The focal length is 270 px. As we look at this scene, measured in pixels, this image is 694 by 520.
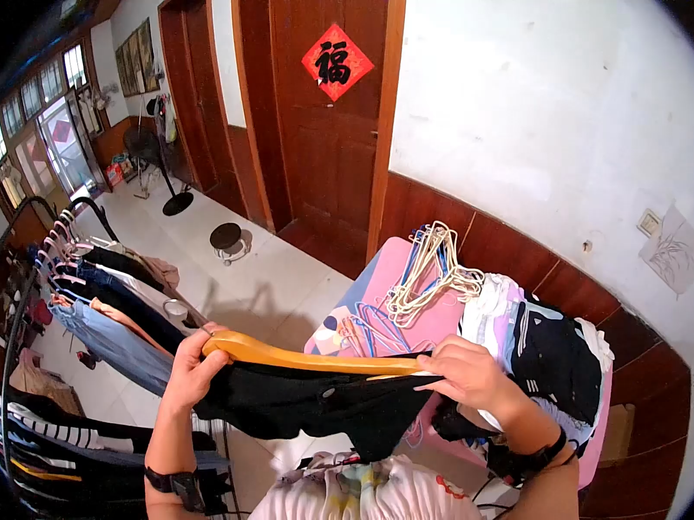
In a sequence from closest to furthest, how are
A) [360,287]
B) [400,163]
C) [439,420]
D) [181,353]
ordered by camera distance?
[181,353]
[439,420]
[360,287]
[400,163]

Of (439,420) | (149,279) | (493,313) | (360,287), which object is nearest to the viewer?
(149,279)

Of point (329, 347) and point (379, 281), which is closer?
point (329, 347)

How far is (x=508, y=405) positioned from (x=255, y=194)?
6.469 feet

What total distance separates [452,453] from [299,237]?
1817 mm

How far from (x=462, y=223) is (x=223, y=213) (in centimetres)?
225.5

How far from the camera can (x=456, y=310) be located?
0.838 metres

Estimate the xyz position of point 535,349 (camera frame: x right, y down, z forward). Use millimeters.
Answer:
(554, 257, 607)

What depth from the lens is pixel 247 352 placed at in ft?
0.867

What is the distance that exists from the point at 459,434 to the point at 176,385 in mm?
690

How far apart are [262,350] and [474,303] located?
759mm

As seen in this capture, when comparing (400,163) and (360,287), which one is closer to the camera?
(360,287)

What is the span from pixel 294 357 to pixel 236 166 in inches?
74.32

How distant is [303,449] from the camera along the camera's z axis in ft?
3.636

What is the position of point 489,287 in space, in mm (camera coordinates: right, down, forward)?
(492, 91, 825)

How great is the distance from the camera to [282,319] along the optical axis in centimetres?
169.0

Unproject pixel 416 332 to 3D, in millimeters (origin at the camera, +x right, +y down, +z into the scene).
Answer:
(225, 233, 819)

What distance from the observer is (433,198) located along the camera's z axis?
104.7cm

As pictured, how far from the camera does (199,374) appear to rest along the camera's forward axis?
25.5cm

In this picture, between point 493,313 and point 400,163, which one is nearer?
point 493,313

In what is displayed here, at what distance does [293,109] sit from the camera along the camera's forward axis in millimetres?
1488

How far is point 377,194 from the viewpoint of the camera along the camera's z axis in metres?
1.207

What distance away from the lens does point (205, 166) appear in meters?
2.219
